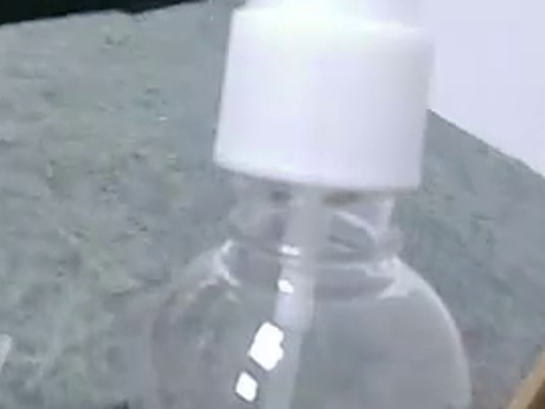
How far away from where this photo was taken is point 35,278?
0.32 meters

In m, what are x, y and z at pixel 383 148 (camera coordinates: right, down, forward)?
(0.013, -0.006, 0.104)

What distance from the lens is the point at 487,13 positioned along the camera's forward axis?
1.633ft

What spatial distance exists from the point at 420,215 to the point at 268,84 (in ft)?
1.07

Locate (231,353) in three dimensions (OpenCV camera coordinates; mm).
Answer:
(-5, 18, 108)

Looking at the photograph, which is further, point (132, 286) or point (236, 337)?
point (132, 286)

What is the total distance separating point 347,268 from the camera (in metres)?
0.11

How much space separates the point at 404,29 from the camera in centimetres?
10.6

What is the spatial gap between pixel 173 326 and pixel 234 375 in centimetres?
1.3

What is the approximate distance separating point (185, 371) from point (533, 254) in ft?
1.07

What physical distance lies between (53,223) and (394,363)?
0.26 meters

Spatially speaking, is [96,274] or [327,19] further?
[96,274]

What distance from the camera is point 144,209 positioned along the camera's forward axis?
14.55 inches

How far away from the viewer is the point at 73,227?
0.35 meters

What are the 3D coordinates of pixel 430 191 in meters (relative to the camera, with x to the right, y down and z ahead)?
(0.076, -0.006, 0.440)

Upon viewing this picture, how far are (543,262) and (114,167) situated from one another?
19.5 cm

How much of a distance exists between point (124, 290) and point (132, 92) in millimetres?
143

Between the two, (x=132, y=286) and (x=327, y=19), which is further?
(x=132, y=286)

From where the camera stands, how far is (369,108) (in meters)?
0.10

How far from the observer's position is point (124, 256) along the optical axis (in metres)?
0.34

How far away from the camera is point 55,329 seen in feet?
1.01
